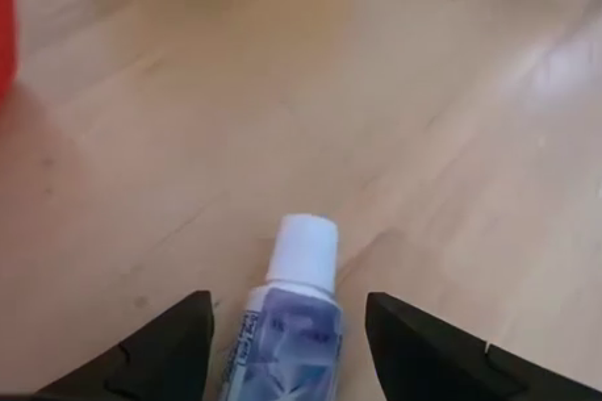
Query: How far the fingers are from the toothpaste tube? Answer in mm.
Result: 17
